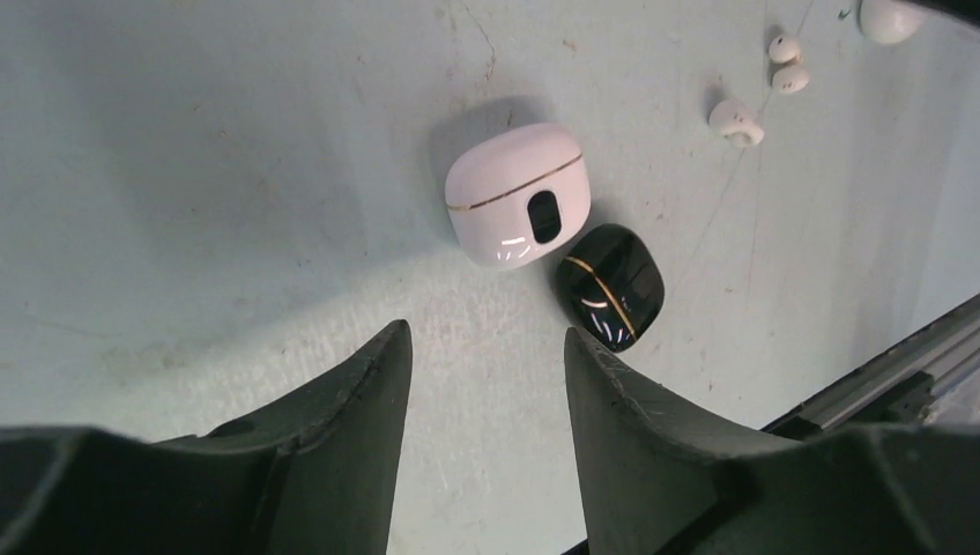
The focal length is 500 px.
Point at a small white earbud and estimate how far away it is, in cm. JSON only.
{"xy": [733, 124], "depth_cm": 22.4}
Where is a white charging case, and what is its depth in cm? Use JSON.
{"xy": [519, 197], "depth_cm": 16.2}
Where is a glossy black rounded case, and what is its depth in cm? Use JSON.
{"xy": [610, 280], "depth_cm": 19.5}
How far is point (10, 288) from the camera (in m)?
0.12
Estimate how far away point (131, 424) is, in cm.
14.4
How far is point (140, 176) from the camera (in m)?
0.13
